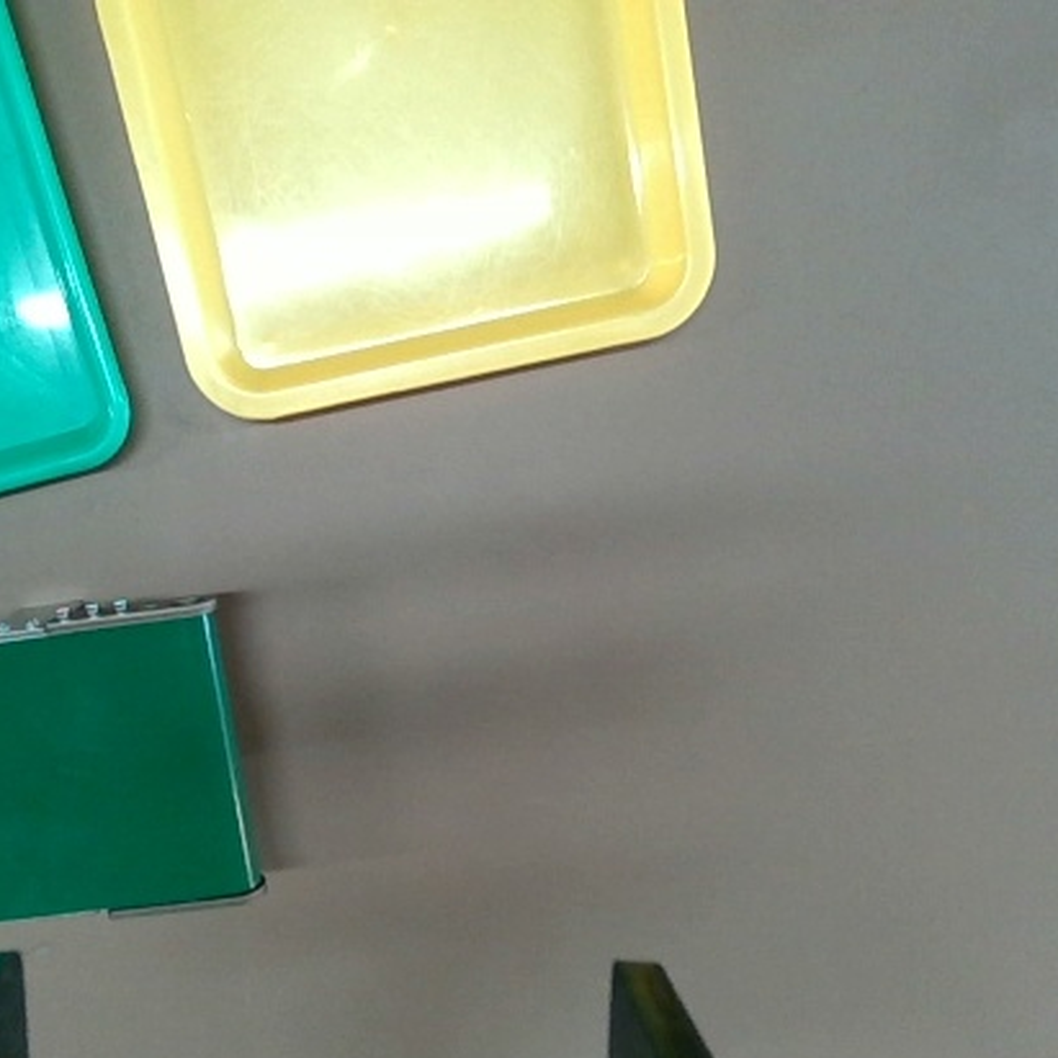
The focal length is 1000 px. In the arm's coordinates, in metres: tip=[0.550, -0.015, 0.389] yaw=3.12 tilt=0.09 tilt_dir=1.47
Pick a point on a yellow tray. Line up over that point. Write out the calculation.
Yellow tray: pixel (405, 194)
Where the gripper would land: (370, 583)
Error right in the image ≈ 0.022 m
Error up in the image ≈ 0.201 m
Image right, in the arm's axes = (cos(yaw), sin(yaw)) = (cos(3.12), sin(3.12)) = (-1.000, 0.022)
Image up, in the arm's axes = (-sin(yaw), cos(yaw)) = (-0.022, -1.000)
Move = error right × image right + error up × image up = 0.022 × (-1.000, 0.022) + 0.201 × (-0.022, -1.000) = (-0.026, -0.201) m
Goal = tip + move = (0.550, -0.015) + (-0.026, -0.201) = (0.524, -0.216) m
Length of the move = √((-0.026)² + (-0.201)²) = 0.203 m
Lined up before the move (within 0.02 m)? 0.203 ≥ 0.02, so no
